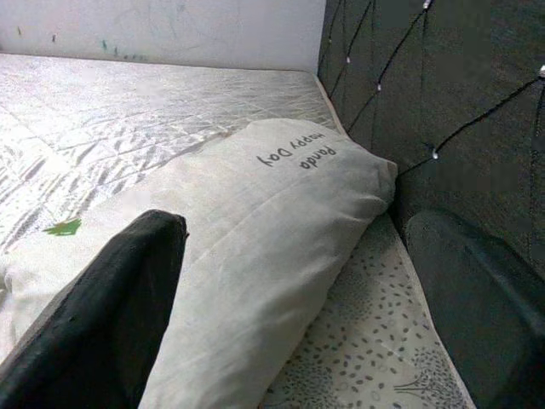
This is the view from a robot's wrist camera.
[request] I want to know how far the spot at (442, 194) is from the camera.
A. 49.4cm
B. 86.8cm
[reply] A
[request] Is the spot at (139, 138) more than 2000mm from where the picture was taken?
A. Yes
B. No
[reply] B
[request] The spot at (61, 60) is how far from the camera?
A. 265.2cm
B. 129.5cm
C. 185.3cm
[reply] B
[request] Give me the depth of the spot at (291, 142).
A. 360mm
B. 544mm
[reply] B
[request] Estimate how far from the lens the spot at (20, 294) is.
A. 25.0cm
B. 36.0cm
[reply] B
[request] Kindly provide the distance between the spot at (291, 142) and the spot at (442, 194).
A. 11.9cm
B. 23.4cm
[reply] B
